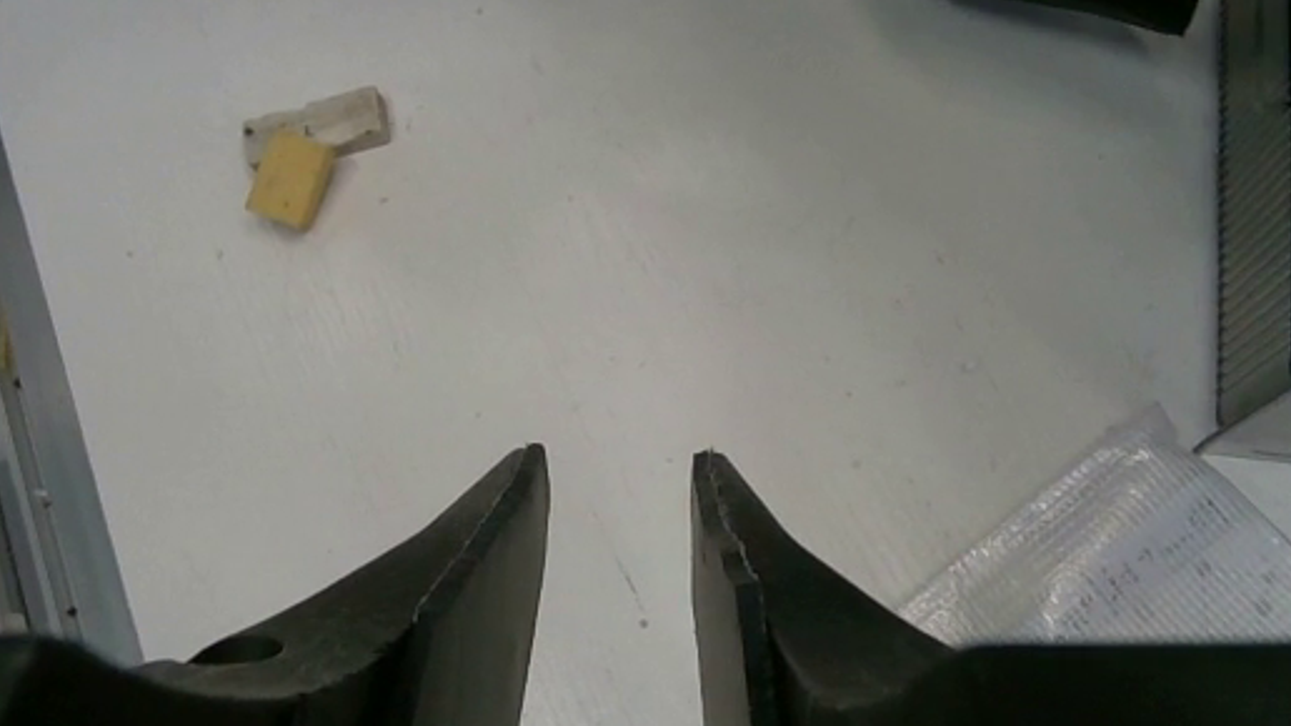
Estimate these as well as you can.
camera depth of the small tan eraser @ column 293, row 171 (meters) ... 0.36
